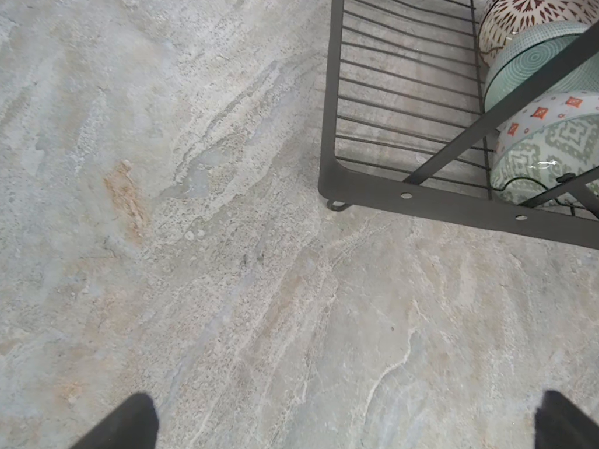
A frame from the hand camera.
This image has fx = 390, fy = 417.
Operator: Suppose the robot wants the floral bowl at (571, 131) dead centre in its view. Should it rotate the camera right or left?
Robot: Right
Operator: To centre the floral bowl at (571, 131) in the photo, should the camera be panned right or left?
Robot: Right
